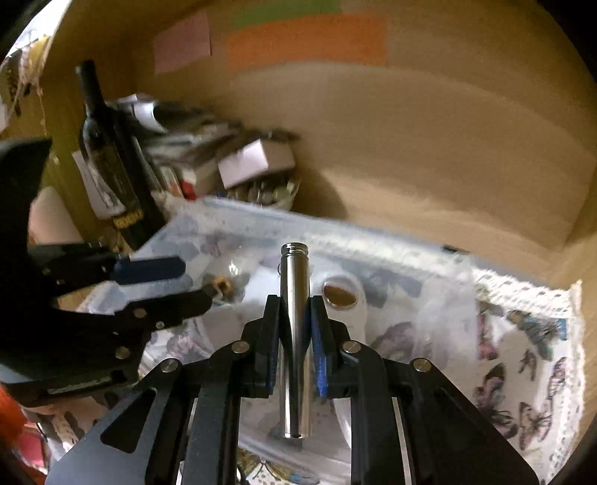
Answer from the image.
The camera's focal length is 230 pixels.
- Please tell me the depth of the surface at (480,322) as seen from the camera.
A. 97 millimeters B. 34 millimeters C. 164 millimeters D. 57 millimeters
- C
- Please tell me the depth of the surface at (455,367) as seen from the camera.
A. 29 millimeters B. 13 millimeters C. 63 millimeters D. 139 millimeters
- D
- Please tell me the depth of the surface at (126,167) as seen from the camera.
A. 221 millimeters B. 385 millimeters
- A
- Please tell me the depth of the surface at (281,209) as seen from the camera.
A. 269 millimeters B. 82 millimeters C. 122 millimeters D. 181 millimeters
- A
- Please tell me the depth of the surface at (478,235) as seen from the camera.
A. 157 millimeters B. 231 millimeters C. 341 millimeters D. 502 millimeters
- B
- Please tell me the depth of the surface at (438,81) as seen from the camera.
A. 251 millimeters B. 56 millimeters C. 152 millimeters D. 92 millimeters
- C
